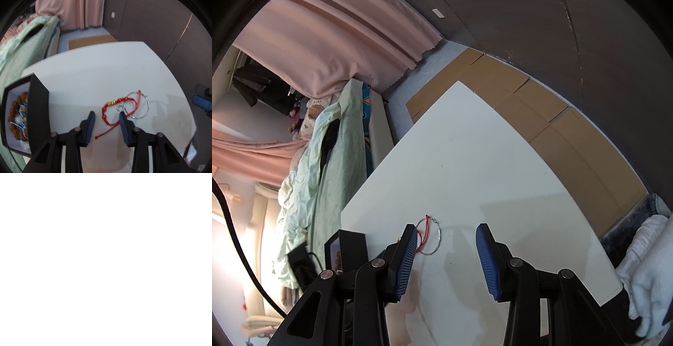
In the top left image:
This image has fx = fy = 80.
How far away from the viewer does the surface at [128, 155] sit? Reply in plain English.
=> About 9.8 centimeters from the camera.
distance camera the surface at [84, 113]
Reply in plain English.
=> Maybe 12.5 centimeters.
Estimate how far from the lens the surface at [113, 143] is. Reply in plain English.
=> Its depth is about 10.7 centimeters.
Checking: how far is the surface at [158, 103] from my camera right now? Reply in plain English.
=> About 14.3 centimeters.
